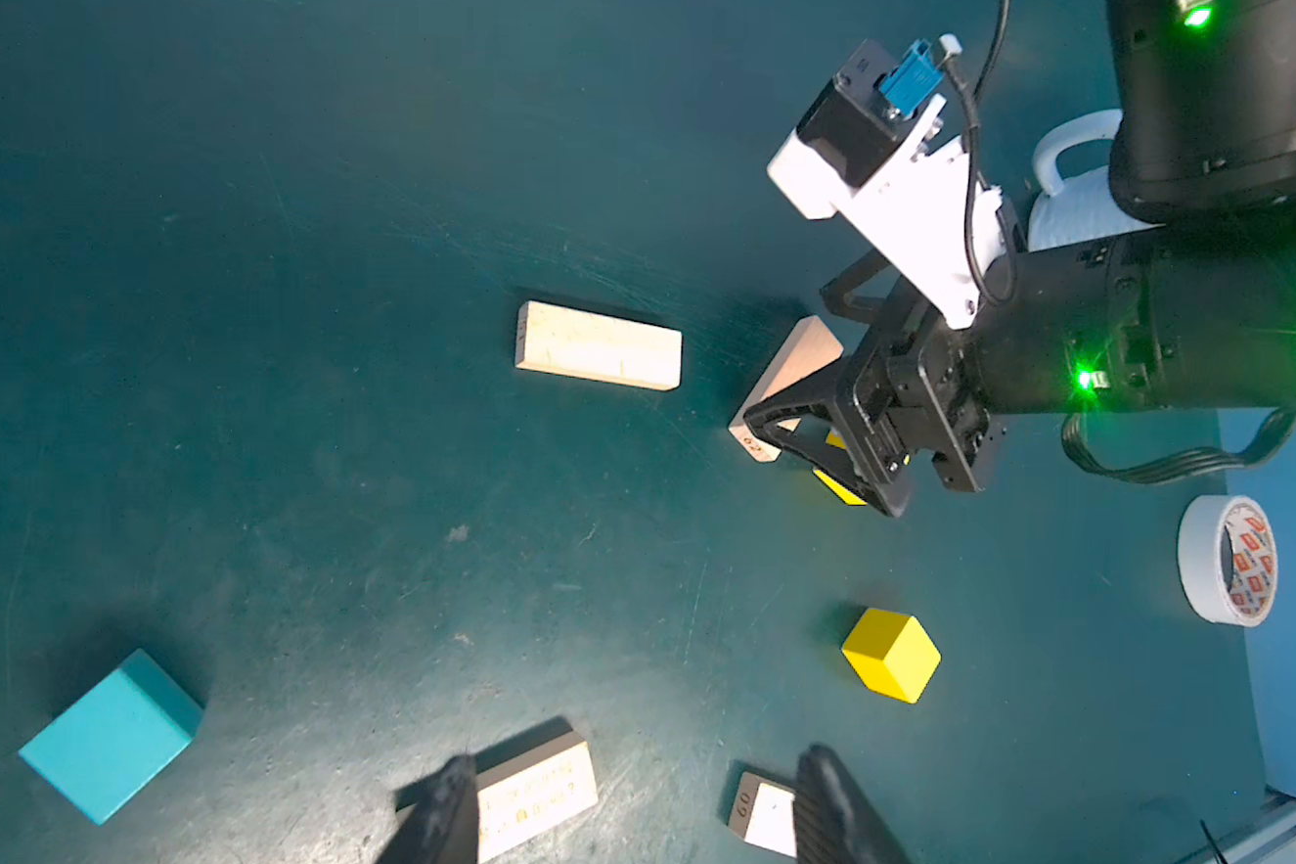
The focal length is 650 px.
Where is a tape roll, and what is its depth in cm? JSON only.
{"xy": [1227, 541], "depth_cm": 50.8}
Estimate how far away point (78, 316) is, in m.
0.22
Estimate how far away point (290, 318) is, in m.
0.25
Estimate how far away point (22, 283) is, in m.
0.21
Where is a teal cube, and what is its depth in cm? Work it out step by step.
Position in the image: (117, 737)
Edge pixels: (80, 699), (153, 777)
Apparent span = sqrt((153 - 80)^2 + (777 - 699)^2) = 107 px
Physical span ≈ 3.0 cm
Depth = focal length * physical span / apparent span = 650 * 3.0 / 107 = 18.2 cm
